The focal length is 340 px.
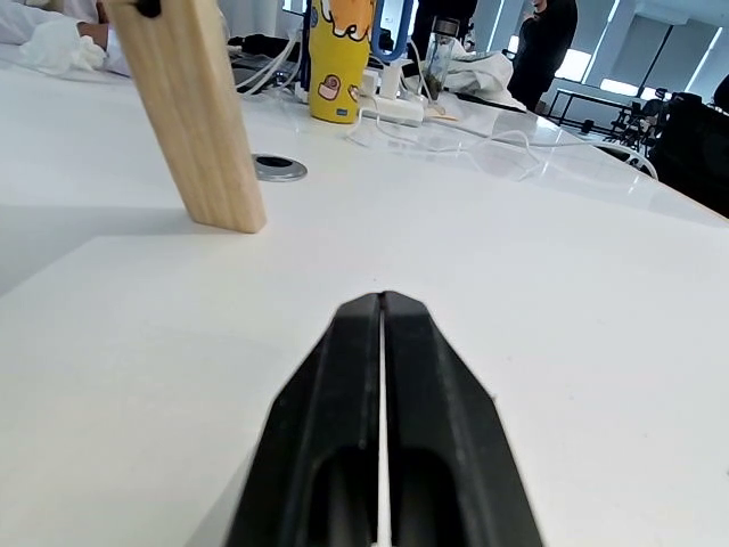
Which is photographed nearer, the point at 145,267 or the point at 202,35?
the point at 202,35

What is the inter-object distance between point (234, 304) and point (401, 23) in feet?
1.616

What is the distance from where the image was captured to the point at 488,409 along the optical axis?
0.205ft

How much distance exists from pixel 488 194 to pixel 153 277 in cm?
28.7

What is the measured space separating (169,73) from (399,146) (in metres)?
0.336

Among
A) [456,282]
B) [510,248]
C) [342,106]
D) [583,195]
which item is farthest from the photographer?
[342,106]

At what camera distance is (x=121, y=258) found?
0.504 ft

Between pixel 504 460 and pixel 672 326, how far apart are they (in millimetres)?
196

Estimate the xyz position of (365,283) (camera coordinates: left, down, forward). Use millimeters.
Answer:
(3, -3, 171)

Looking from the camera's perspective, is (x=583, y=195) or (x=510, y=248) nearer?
(x=510, y=248)

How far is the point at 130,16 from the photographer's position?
0.120 metres

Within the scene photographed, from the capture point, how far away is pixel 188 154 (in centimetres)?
15.9

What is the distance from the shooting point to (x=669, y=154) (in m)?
1.133

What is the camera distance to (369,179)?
30.6 cm

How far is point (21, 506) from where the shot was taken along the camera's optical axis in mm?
73

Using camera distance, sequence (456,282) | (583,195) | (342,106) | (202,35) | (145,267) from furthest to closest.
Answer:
(342,106)
(583,195)
(456,282)
(145,267)
(202,35)

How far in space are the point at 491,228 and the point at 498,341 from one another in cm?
13.1

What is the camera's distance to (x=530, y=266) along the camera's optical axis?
0.219 m

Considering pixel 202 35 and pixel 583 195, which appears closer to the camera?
pixel 202 35

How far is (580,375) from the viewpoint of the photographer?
5.68 inches

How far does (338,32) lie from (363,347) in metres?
0.487

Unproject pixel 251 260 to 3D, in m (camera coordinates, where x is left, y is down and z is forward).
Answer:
(0.059, -0.014, 0.169)

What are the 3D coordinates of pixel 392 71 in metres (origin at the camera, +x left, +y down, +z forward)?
(-0.034, -0.360, 0.573)
